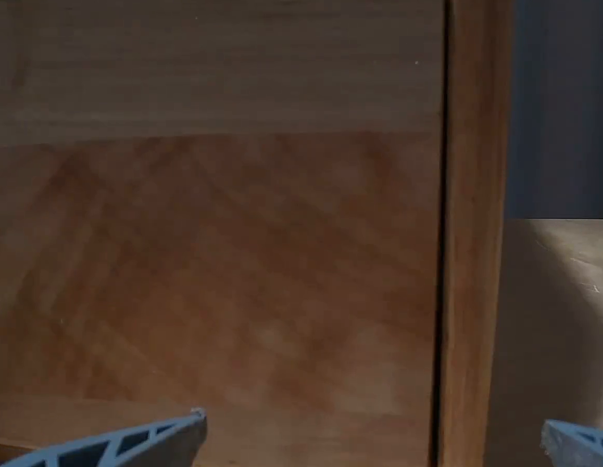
Q: I want to know how far the point at (15,401) is from the camera. (Unit: meters)
A: Approx. 0.16 metres
Q: I want to know how far the point at (121,280) is from the camera. (Unit: meters)
A: Approx. 0.14 metres
Q: I want to know how far the point at (349,252) is from the camera. (Unit: meters)
A: Approx. 0.12 metres
Q: I want to know how far the point at (221,188) is from the camera. (Unit: meters)
A: Approx. 0.12 metres
Q: I want to know how far the point at (261,231) is from the camera. (Unit: meters)
A: Approx. 0.13 metres
Q: I want to know how far the point at (465,158) is from the camera. (Unit: meters)
A: Approx. 0.11 metres
Q: What distance is the point at (19,161) from the camera at? (Unit: meters)
A: Approx. 0.13 metres
Q: Tell me how far it is between the point at (261,231) and the point at (349,252). (Unit: meters)
A: Approx. 0.02 metres
